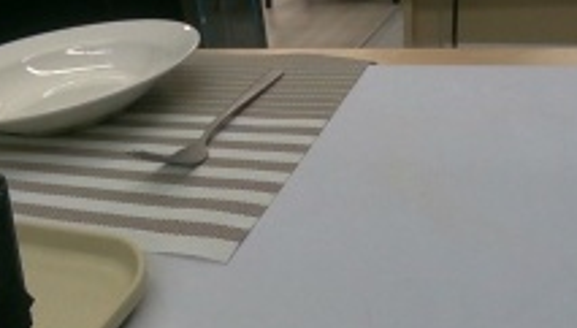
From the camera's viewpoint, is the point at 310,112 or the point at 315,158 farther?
the point at 310,112

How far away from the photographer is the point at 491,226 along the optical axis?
0.262 metres

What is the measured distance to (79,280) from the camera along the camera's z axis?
25.6cm

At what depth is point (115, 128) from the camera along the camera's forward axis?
0.413 meters

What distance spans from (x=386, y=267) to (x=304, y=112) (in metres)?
0.176

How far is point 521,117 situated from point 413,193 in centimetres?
10.4

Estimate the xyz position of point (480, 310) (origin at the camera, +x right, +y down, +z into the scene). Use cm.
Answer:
(7.1, 5.4, 21.6)

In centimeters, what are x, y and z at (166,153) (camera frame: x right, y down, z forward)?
(-7.6, -0.6, 36.8)

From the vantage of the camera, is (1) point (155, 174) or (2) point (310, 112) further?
(2) point (310, 112)

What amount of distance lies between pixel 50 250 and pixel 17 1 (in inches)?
42.03

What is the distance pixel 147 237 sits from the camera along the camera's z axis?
28.6 cm

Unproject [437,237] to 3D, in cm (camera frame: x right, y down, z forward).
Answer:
(6.5, 3.2, 25.9)

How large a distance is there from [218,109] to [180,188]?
0.109 meters

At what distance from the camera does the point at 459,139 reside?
0.339 m

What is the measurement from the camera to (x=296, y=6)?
3491 mm

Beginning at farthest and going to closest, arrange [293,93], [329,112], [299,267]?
1. [293,93]
2. [329,112]
3. [299,267]

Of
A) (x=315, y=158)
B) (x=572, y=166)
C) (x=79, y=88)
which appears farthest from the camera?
(x=79, y=88)

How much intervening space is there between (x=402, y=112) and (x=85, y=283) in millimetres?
223

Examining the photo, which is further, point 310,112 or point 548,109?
point 310,112

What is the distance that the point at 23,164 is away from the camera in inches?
14.91

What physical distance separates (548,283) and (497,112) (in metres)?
0.161

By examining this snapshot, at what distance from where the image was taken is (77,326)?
0.229 metres

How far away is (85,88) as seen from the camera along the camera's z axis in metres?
0.481
